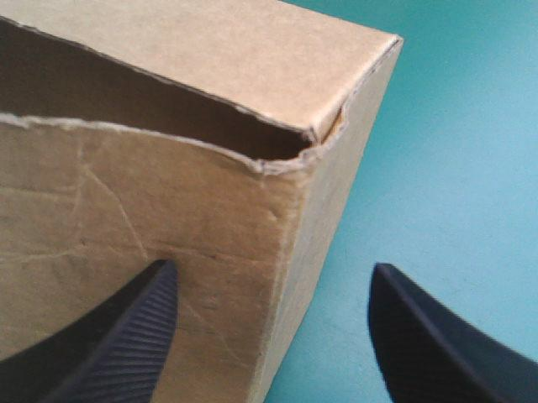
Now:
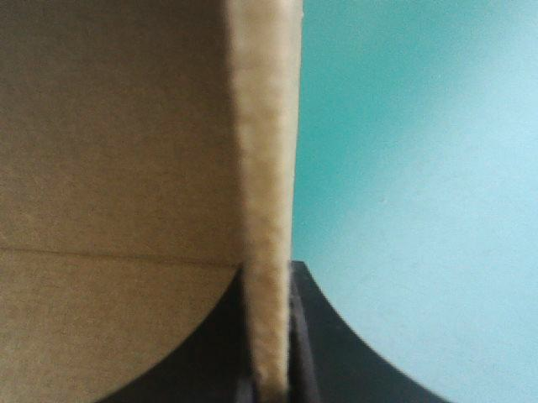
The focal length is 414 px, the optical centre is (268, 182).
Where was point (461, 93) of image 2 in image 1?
[456, 74]
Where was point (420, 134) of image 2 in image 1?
[424, 103]
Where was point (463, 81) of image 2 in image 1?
[459, 65]
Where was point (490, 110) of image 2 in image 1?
[476, 87]
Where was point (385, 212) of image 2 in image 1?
[396, 154]
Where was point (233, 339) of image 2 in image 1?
on the gripper
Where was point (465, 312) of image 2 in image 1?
[441, 215]
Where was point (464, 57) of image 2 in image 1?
[462, 47]
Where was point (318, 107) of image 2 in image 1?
hidden
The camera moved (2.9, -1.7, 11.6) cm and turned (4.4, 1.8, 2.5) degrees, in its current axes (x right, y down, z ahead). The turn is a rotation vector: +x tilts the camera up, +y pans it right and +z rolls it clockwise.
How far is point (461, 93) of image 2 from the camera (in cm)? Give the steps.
In image 1: (456, 74)
Lens distortion: small
Corrected for the turn = (456, 74) rotated by (-4.4, -1.8, -2.5) degrees = (433, 101)
Parallax in x = 433 − 461 = -28 px
Pixels from centre = 433 − 268 = 165 px
Depth = (focal length × move right − pixels from centre × move ahead) / parallax = (414 × 2.9 − 165 × 11.6) / (-28) = (1200.6 − 1914) / (-28) = -713.4 / (-28) = 25.5 cm
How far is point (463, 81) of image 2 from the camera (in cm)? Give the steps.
In image 1: (459, 65)
Lens distortion: small
Corrected for the turn = (459, 65) rotated by (-4.4, -1.8, -2.5) degrees = (436, 92)
Parallax in x = 436 − 463 = -27 px
Pixels from centre = 436 − 268 = 168 px
Depth = (focal length × move right − pixels from centre × move ahead) / parallax = (414 × 2.9 − 168 × 11.6) / (-27) = (1200.6 − 1948.8) / (-27) = -748.2 / (-27) = 27.7 cm
